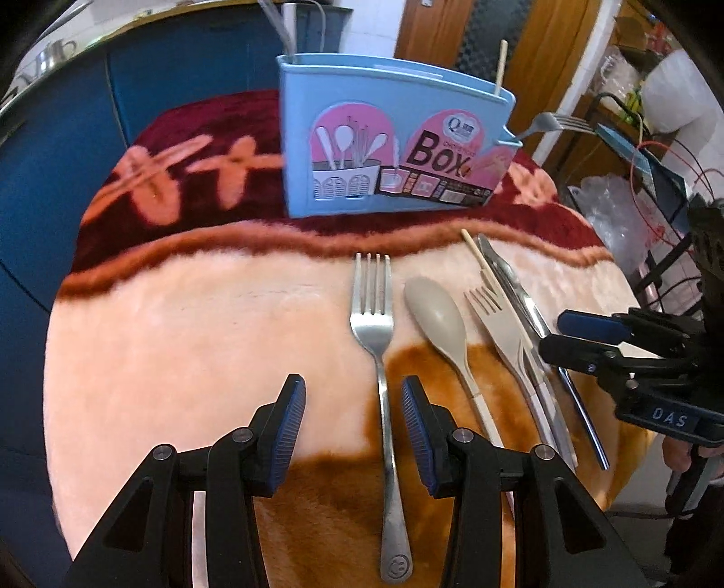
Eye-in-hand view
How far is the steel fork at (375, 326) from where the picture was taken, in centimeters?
Approximately 15.0 centimeters.
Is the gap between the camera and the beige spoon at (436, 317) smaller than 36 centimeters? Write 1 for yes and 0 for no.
1
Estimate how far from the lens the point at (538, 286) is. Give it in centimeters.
Approximately 18.7 centimeters.
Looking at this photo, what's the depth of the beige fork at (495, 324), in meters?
Approximately 0.156 meters.
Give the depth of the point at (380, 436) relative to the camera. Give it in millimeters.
Approximately 125 millimeters.
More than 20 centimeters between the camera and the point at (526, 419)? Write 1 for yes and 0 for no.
0
